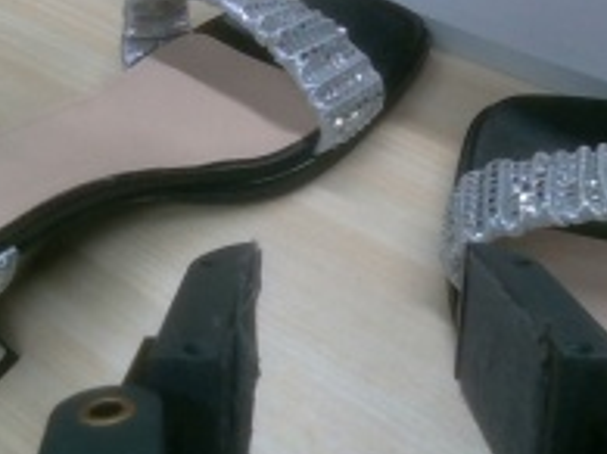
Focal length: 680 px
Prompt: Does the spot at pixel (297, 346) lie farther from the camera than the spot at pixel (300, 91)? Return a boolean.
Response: false

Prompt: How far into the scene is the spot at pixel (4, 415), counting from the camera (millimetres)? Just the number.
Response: 194

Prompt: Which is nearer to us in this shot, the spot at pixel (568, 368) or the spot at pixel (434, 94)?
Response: spot at pixel (568, 368)

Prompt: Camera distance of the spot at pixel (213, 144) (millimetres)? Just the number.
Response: 227

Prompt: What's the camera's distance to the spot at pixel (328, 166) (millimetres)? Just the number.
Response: 235

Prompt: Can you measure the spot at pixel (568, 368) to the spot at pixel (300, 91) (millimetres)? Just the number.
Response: 182

